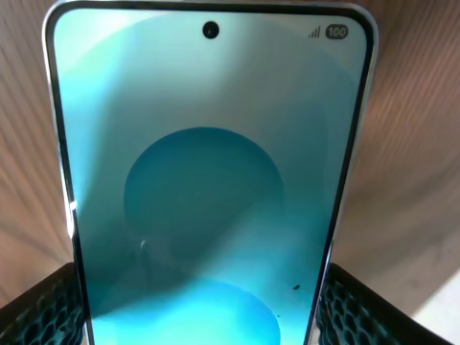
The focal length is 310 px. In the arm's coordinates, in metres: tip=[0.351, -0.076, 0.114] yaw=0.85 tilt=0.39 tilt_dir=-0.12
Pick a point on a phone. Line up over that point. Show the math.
Phone: pixel (210, 91)
Spot straight below the gripper: (193, 283)
Gap right in the image ≈ 0.007 m
Gap up in the image ≈ 0.056 m
Image right, in the arm's axes = (cos(yaw), sin(yaw)) = (cos(0.85), sin(0.85)) = (0.660, 0.751)
Image up, in the arm's axes = (-sin(yaw), cos(yaw)) = (-0.751, 0.660)
Move = gap right · image right + gap up · image up = 0.007 · (0.660, 0.751) + 0.056 · (-0.751, 0.660) = (-0.037, 0.042) m
Goal = tip + move = (0.351, -0.076) + (-0.037, 0.042) = (0.314, -0.034) m
Distance to move = √((-0.037)² + 0.042²) = 0.056 m
Lined up before the move (within 0.02 m)? 0.056 ≥ 0.02, so no
